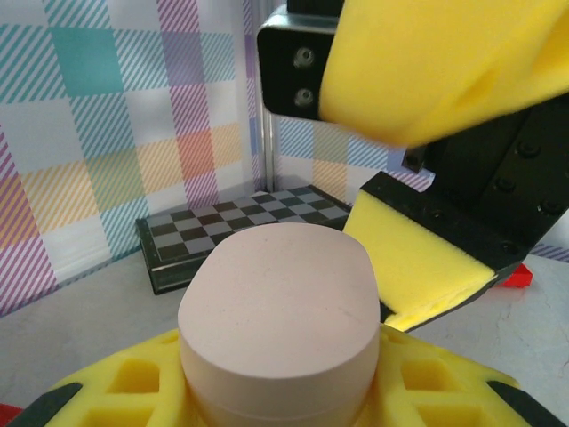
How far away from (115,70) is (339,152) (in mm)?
463

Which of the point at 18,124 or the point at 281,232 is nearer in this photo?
the point at 281,232

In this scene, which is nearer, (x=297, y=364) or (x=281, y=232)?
(x=297, y=364)

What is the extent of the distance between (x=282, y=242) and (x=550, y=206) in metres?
0.10

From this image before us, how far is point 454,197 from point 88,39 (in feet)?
1.78

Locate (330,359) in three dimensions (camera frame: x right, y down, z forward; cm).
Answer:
(0.8, 2.2, 5.4)

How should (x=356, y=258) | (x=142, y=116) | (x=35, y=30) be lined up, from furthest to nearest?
(x=142, y=116), (x=35, y=30), (x=356, y=258)

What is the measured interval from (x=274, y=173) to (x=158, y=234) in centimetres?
39.5

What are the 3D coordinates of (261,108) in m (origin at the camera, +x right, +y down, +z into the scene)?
(-0.041, -0.247, 0.817)

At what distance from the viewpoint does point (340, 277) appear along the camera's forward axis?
7.0cm

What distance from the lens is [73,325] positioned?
1.411 ft

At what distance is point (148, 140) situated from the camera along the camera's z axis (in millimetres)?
601

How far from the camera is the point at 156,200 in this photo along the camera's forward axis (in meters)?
0.64

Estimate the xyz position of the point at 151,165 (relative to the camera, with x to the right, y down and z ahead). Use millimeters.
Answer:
(-226, -86, 617)

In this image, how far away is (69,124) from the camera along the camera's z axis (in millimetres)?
491

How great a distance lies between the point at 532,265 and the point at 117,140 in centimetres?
67.1

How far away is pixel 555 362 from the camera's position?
1.175 ft

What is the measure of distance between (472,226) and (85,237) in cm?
55.7

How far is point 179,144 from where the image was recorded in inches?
25.84

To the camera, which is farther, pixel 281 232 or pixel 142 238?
pixel 142 238

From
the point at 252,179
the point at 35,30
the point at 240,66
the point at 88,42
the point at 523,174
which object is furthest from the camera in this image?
the point at 252,179

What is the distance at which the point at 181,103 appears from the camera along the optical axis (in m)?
0.64

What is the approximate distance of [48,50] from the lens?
0.45 metres
